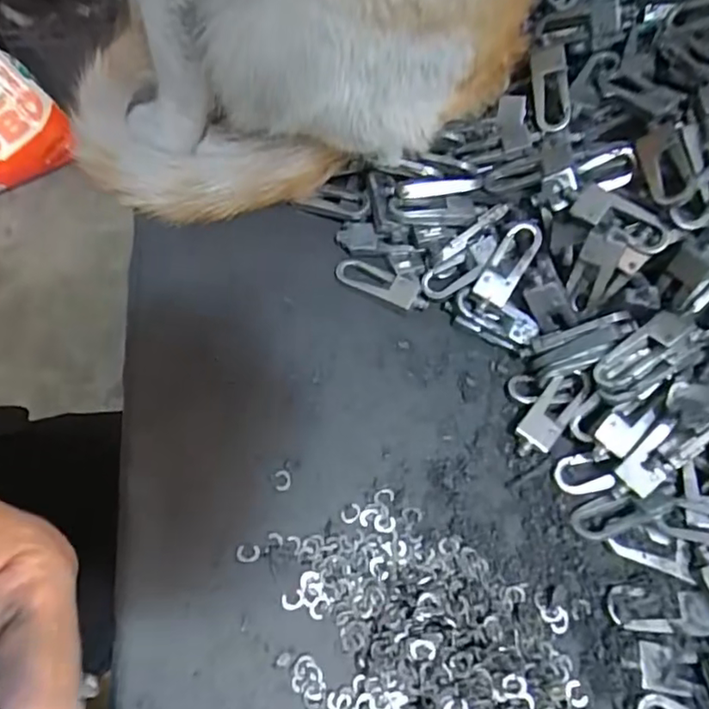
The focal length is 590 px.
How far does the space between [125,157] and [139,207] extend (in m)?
0.022

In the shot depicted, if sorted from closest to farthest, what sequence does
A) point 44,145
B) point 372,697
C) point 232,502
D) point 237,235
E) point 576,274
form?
point 372,697
point 232,502
point 576,274
point 237,235
point 44,145

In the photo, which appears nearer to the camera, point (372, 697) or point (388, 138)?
point (372, 697)

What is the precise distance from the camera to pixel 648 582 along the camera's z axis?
215 mm

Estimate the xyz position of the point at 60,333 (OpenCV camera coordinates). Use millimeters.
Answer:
(-551, -40, 1104)

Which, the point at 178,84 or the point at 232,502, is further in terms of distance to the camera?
the point at 178,84

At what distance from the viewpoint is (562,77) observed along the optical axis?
26.8 cm

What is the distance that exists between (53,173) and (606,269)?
1.188 metres

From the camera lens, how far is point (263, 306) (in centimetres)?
25.6

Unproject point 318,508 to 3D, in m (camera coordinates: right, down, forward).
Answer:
(-0.013, 0.057, 0.220)

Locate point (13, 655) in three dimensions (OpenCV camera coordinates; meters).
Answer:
(-0.079, 0.069, 0.136)

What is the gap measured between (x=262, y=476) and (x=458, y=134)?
17.1cm

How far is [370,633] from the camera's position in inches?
7.79

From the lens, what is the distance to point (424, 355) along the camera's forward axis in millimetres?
254

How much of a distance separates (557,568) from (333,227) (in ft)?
0.578

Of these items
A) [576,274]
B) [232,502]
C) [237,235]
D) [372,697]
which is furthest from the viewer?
[237,235]

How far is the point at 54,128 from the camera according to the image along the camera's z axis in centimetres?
110.0

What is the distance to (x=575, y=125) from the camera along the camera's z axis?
0.873ft

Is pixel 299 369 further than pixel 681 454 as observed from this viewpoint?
Yes

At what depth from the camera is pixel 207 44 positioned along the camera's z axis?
0.222 m

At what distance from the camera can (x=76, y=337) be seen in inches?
43.56

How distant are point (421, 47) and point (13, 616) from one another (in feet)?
0.714

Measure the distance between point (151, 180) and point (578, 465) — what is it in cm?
21.9
